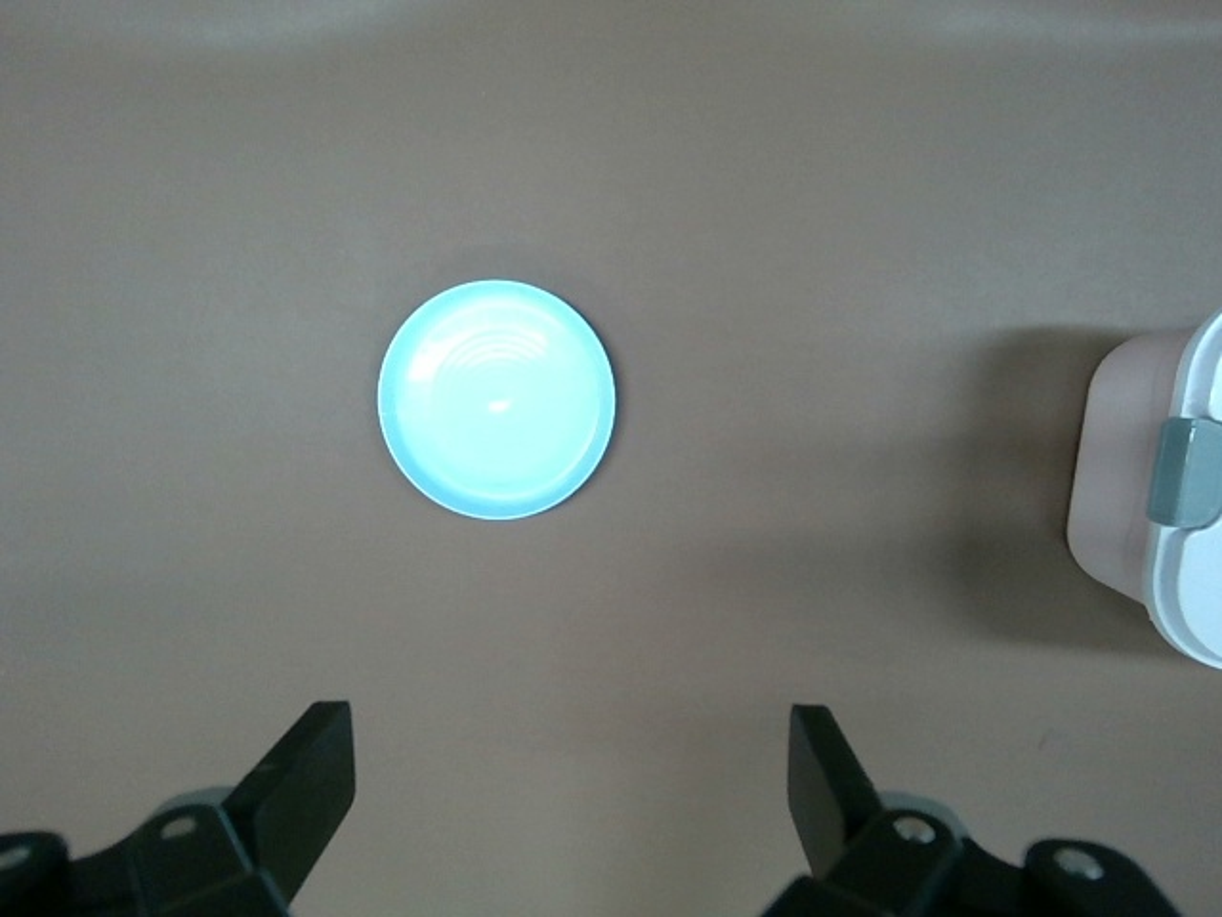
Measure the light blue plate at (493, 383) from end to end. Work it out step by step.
True size ~ 18.5 cm
Opposite edges: (496, 281), (496, 518)
Size in pixels = 518 - 281 = 237 px
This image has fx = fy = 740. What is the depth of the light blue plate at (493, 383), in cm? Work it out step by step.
Depth = focal length * true size / size in pixels = 740 * 18.5 / 237 = 57.8 cm
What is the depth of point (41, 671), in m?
0.629
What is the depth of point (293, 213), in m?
0.583
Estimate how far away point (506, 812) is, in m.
0.631
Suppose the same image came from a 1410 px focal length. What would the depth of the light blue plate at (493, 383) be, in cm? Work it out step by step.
Depth = focal length * true size / size in pixels = 1410 * 18.5 / 237 = 110.1 cm
